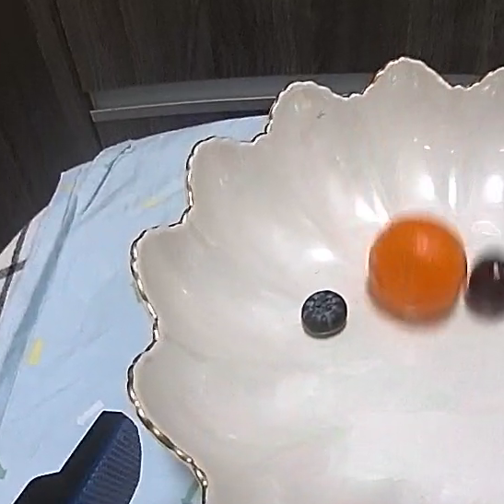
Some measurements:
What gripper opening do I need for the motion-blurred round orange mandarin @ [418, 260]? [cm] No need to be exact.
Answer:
5 centimetres
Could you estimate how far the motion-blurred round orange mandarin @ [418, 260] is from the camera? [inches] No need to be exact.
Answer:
10 inches
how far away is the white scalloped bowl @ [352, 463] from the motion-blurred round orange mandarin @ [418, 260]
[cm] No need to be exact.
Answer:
9 centimetres
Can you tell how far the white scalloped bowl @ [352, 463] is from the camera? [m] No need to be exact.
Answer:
0.22 metres
